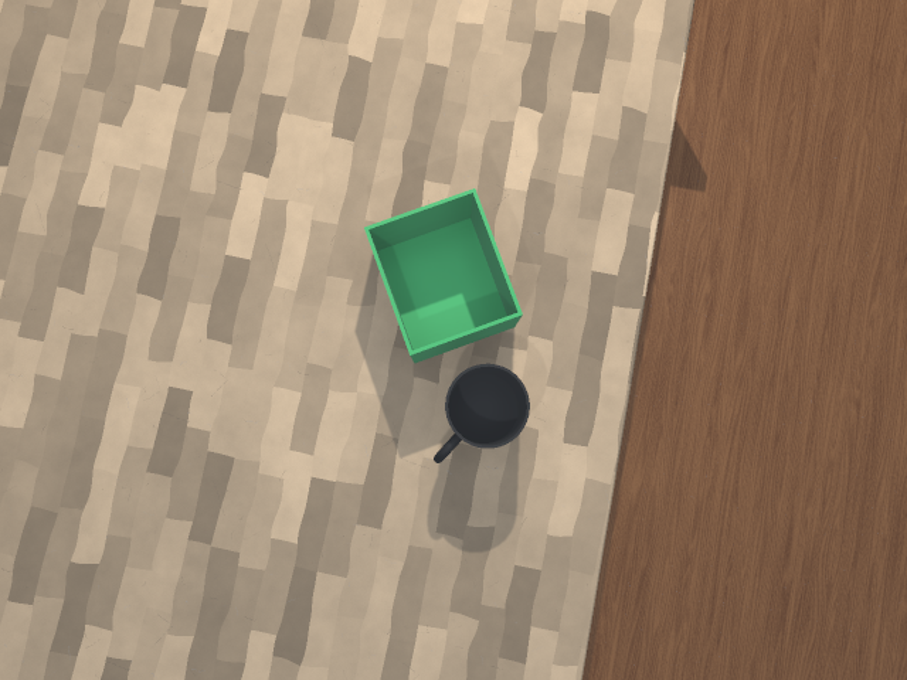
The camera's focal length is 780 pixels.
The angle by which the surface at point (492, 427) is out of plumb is 90°.
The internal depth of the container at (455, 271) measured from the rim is 4 inches.
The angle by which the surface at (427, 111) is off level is 0°.
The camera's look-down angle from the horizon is 84°.
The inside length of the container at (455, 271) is 5 inches.
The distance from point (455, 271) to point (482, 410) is 7 inches.
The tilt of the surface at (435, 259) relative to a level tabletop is 0°.
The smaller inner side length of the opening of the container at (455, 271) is 5 inches.
